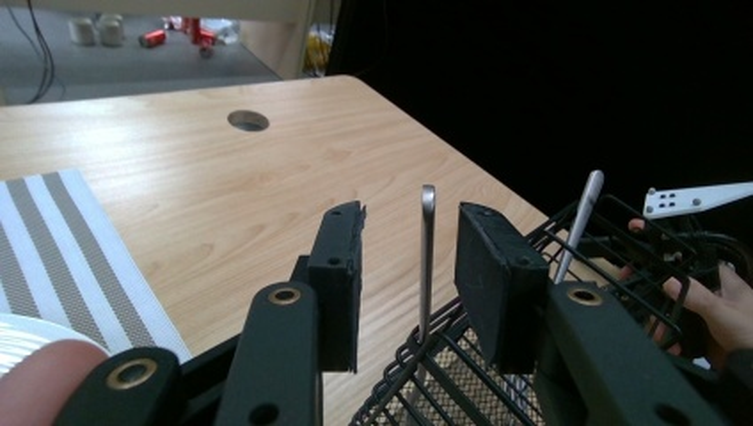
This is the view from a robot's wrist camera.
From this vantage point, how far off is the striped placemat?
approximately 270 millimeters
